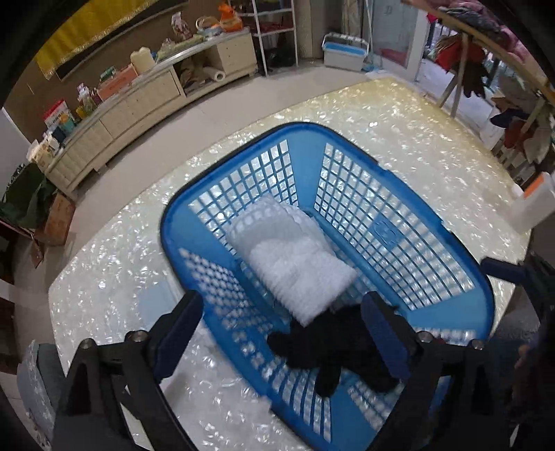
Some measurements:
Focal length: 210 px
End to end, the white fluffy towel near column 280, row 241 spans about 12.5 centimeters.
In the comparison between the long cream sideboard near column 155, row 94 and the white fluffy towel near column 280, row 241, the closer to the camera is the white fluffy towel.
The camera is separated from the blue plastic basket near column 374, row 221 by 19.6 centimeters.
